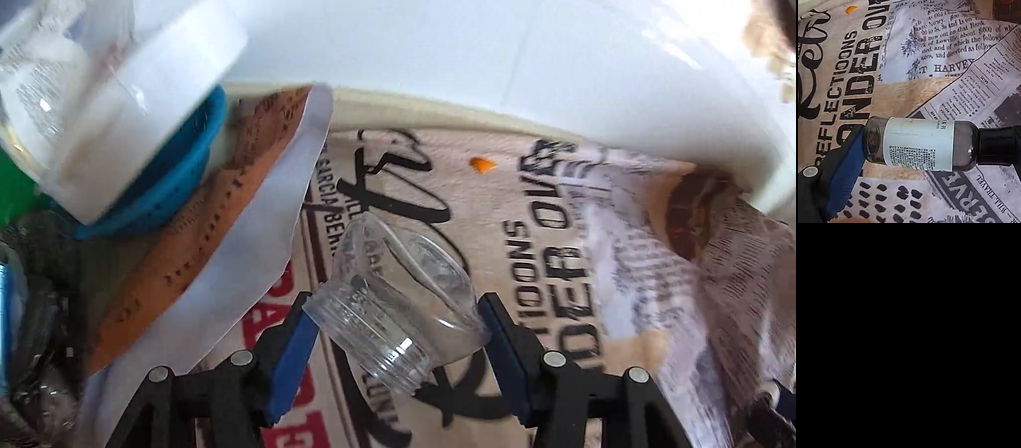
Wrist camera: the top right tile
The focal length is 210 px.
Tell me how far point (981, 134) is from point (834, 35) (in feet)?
0.966

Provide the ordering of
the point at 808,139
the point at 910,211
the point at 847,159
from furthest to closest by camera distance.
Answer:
the point at 808,139, the point at 910,211, the point at 847,159

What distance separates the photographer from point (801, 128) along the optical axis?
0.841 feet

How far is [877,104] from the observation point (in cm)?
23.5

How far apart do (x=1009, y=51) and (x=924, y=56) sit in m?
0.098

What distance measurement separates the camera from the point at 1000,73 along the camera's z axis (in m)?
0.202

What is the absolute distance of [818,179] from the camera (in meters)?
0.077

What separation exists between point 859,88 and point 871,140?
0.154 meters

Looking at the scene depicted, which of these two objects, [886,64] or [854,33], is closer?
[886,64]

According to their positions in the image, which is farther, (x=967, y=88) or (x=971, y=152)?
(x=967, y=88)

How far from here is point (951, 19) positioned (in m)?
0.243

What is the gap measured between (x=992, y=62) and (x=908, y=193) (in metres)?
0.157

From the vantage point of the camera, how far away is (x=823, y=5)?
12.47 inches

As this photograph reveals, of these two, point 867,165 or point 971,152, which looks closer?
point 971,152

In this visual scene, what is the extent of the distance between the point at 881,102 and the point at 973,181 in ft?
0.416

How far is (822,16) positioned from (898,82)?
235 mm

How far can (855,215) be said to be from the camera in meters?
0.192

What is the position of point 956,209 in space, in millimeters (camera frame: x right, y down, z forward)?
(37, 87, 169)

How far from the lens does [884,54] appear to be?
0.856 feet

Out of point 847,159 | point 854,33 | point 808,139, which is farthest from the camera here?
point 854,33

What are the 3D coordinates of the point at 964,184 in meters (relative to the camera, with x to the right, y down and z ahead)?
(0.046, 0.065, 0.176)

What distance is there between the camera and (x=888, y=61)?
255 mm

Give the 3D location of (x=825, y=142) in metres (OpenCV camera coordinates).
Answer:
(-0.099, 0.039, 0.236)
